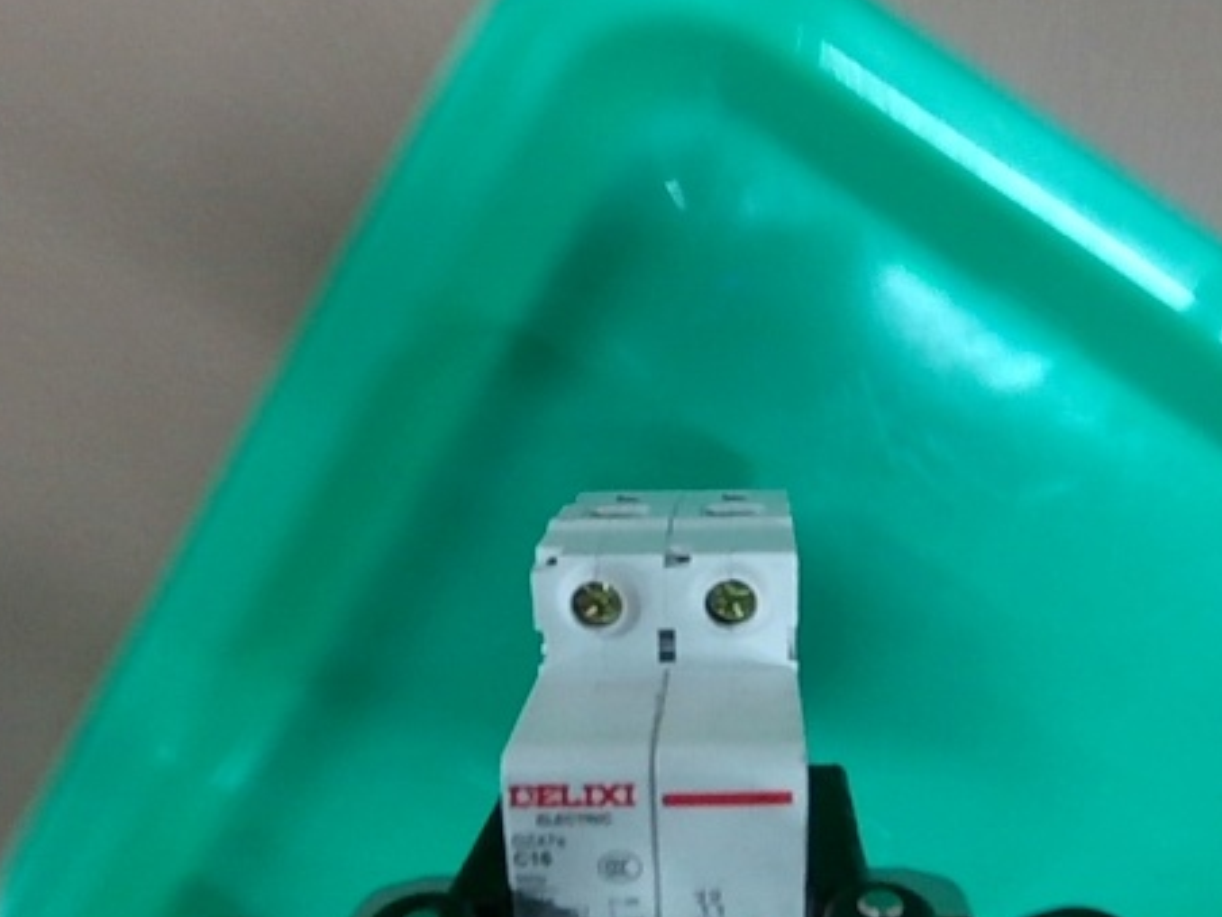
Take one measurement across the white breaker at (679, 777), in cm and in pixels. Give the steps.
True size: about 3.8 cm
Endpoints: (504, 777), (807, 777)
Size in the image = 807 - 504 = 303 px
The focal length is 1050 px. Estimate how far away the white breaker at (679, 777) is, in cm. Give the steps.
Distance from the camera = focal length * true size / size in the image = 1050 * 3.8 / 303 = 13.2 cm
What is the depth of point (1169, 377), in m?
0.183
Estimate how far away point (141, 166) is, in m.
0.191
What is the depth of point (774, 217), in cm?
18.7
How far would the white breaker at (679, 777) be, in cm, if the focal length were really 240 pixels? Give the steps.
Distance from the camera = focal length * true size / size in the image = 240 * 3.8 / 303 = 3.0 cm
